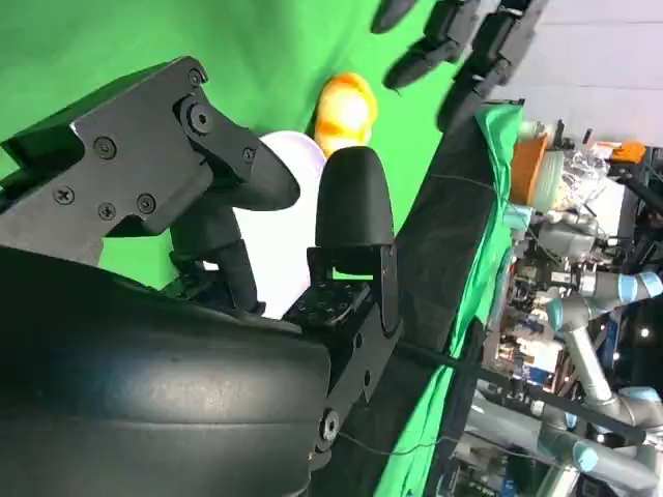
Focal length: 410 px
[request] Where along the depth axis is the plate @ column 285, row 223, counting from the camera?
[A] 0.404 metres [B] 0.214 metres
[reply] A
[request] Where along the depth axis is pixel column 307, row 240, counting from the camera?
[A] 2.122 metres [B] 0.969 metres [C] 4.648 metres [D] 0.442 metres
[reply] D
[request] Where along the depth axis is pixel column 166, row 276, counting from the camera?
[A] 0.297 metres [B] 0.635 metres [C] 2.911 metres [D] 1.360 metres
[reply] A
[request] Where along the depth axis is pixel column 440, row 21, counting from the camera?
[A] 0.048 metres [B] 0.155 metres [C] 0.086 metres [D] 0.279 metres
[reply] D
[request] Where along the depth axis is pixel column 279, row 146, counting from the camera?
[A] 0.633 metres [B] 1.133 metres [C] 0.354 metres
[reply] C
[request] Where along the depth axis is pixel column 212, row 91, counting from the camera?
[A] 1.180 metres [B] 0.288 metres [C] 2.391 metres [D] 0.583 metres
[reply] B
